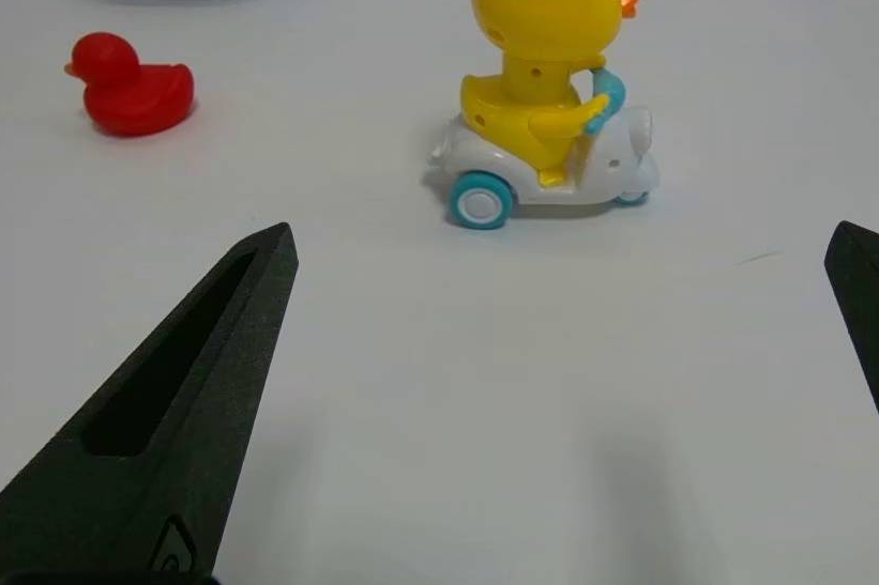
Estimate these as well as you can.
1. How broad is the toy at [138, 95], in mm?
36 millimetres.
